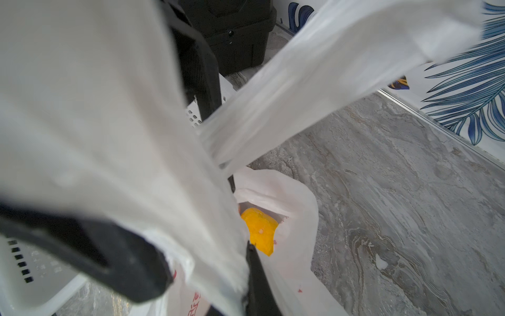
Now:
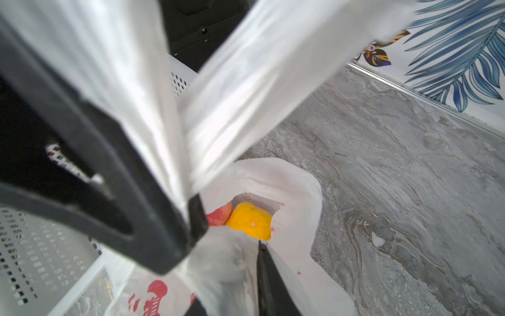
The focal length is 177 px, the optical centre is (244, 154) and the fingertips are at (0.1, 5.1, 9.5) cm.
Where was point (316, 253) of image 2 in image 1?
[318, 267]
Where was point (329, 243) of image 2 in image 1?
[333, 259]
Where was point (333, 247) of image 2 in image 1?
[336, 263]
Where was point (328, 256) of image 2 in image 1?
[330, 273]
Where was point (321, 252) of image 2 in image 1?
[323, 267]
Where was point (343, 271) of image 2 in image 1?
[344, 289]
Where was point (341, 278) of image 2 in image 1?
[341, 296]
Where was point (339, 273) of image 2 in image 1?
[340, 291]
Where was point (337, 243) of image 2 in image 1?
[340, 261]
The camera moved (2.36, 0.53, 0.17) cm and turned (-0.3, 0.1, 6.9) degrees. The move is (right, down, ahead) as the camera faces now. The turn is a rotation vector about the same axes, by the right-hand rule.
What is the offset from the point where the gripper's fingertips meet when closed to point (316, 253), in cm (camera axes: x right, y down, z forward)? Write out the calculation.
Same point in image 1: (318, 267)
Lens distortion: small
Without the rotation = (318, 267) rotated by (0.3, -0.1, -6.9) degrees = (330, 256)
Parallax in x = 330 - 316 = 14 px
Pixels from centre = 330 - 244 = 86 px
Depth = (focal length × move right - pixels from centre × move ahead) / parallax = (177 × 2.36 - 86 × 0.17) / 14 = (417.72 - 14.62) / 14 = 403.1 / 14 = 28.8 cm
Right of the camera ≈ 11.6 cm
Down from the camera ≈ 15.0 cm
From the fingertips = (right, down, depth) - fingertips = (11.6, 15.0, 28.8) - (0.1, 5.1, 9.5) = (11.5, 9.9, 19.3) cm
Between the fingers? no
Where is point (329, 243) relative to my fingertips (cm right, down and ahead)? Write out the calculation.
Same point in image 1: (333, 259)
Lens distortion: small, but non-square pixels can throw off triangulation
Depth by eye ≈ 29.3 cm
Right of the camera ≈ 14.2 cm
Down from the camera ≈ 13.7 cm
From the fingertips = (right, down, depth) - fingertips = (14.2, 13.7, 29.3) - (0.1, 5.1, 9.5) = (14.1, 8.6, 19.8) cm
Between the fingers? no
